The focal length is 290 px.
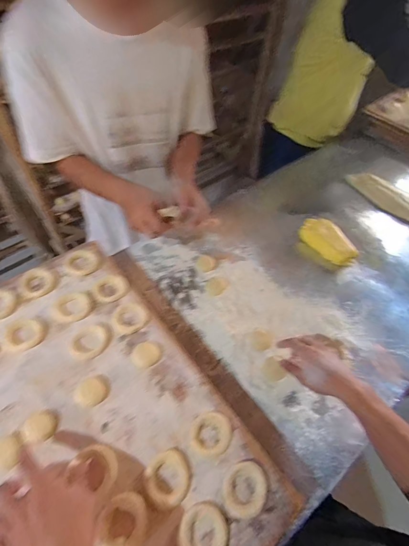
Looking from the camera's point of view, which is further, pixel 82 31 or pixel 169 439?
pixel 82 31

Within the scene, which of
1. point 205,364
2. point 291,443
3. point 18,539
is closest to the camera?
point 18,539

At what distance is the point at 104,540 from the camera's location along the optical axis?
367 mm

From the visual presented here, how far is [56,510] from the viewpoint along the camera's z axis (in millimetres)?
316

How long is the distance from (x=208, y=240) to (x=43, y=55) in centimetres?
49.3

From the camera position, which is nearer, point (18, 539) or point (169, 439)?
point (18, 539)

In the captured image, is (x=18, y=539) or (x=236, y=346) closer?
(x=18, y=539)

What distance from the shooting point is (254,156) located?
93.07 inches

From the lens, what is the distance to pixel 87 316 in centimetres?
54.1

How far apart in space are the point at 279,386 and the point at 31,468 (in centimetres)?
42.0

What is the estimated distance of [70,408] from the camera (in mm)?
456

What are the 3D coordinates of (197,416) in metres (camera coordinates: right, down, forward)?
(-0.012, 0.231, 0.466)

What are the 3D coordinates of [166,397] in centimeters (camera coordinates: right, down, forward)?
(-6.3, 20.6, 47.8)

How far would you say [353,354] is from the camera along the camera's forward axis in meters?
0.618

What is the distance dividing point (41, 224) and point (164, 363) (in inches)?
52.36

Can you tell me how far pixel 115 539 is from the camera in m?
0.370

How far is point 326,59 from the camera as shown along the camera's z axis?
88.9cm

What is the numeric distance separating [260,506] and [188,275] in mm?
456

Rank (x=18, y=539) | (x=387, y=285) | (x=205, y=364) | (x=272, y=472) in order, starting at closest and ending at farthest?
(x=18, y=539) < (x=272, y=472) < (x=205, y=364) < (x=387, y=285)

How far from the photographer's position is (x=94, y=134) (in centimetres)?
67.5

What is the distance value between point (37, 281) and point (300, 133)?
1034 mm

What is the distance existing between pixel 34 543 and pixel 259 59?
2.387m

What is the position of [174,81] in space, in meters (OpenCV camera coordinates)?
(-0.072, -0.457, 0.691)
